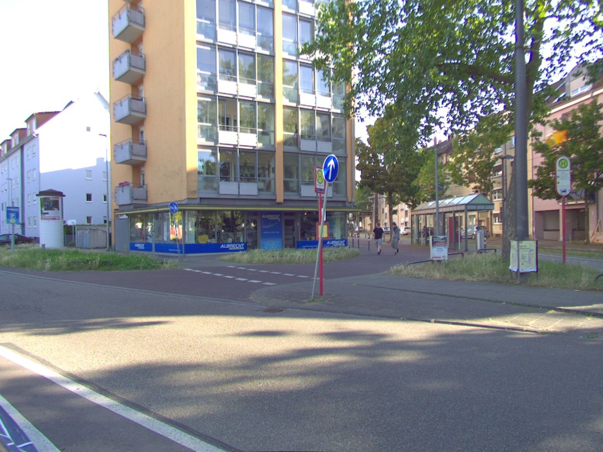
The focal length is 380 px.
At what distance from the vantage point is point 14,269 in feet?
53.3

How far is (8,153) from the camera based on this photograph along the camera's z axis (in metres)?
55.4

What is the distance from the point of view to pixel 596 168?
31260 millimetres

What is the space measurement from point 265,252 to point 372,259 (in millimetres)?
5396

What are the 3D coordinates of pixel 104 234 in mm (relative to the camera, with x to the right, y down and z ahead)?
(-17099, 759, 32220)

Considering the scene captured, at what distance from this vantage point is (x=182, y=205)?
2092 centimetres

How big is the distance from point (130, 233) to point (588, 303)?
25.2 m

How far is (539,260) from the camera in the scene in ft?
35.2

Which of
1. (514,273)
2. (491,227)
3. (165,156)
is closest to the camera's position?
(514,273)

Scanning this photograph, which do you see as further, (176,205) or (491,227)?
(491,227)

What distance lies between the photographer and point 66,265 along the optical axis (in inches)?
596

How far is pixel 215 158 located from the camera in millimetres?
21992

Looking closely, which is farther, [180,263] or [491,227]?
[491,227]

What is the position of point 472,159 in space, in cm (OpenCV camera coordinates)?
(2279, -861, 5080)

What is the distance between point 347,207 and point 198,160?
9.66 meters

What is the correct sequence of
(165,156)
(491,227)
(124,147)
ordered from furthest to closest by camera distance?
(491,227)
(124,147)
(165,156)

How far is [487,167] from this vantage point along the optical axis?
136 ft

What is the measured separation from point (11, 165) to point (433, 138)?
197 ft

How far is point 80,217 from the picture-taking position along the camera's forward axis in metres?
44.7

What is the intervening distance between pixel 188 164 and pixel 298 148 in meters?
6.74

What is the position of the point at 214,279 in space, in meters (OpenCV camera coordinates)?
(-2.90, 1.72, 12.46)

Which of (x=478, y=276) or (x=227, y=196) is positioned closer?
(x=478, y=276)

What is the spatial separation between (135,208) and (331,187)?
12.5 m
